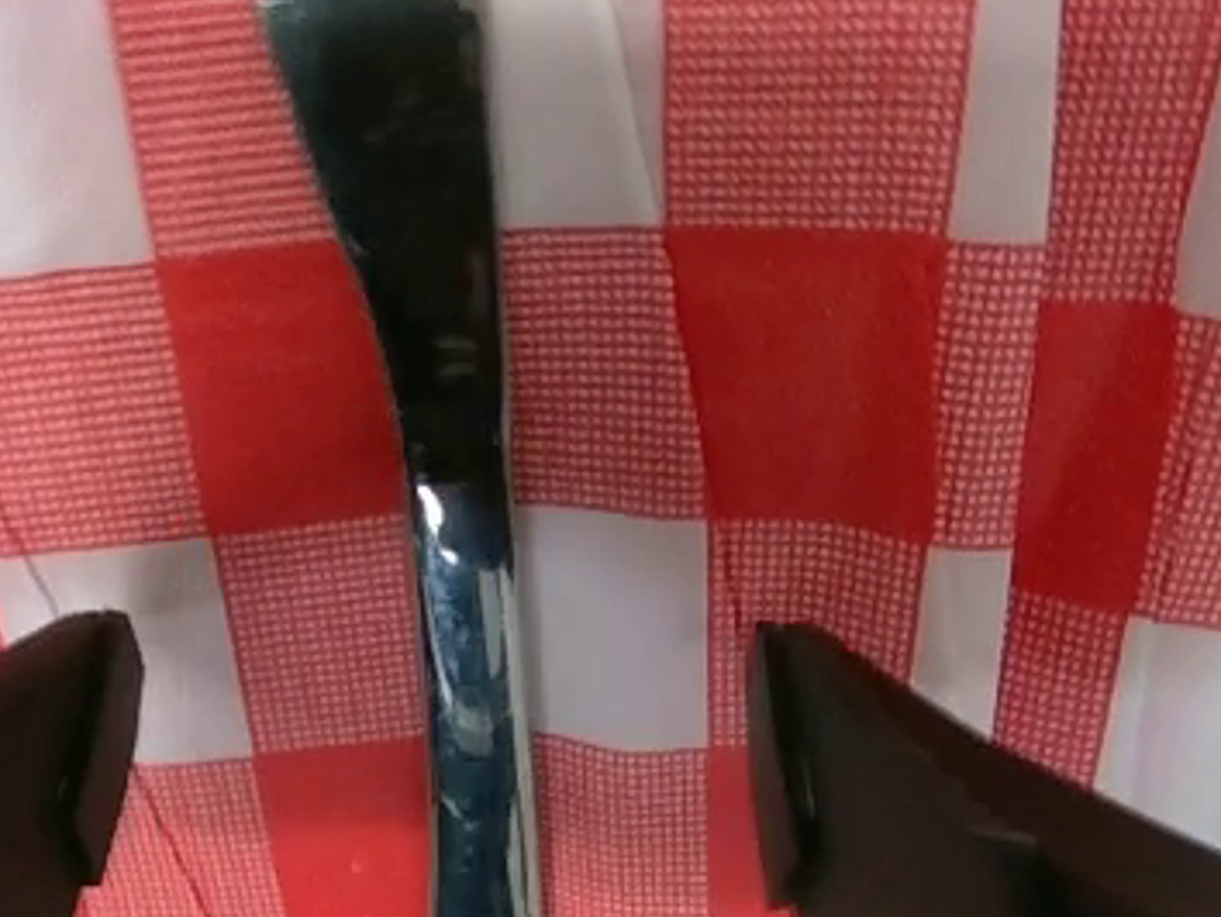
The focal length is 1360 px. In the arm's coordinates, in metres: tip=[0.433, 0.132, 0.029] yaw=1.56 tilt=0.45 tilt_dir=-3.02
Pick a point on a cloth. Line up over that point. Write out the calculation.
Cloth: at (977, 74)
Going straight down, the gripper lands at: (443, 619)
Gap right in the picture ≈ 0.050 m
Gap up in the picture ≈ 0.062 m
Picture right, in the arm's axes = (cos(yaw), sin(yaw)) = (cos(1.56), sin(1.56)) = (0.011, 1.000)
Picture up, in the arm's axes = (-sin(yaw), cos(yaw)) = (-1.000, 0.011)
Move = gap right · picture right + gap up · picture up = 0.050 · (0.011, 1.000) + 0.062 · (-1.000, 0.011) = (-0.061, 0.051) m
New position = tip + move = (0.433, 0.132) + (-0.061, 0.051) = (0.372, 0.183) m
Length of the move = √((-0.061)² + 0.051²) = 0.080 m
Already lined up (within 0.02 m)? 0.080 ≥ 0.02, so no
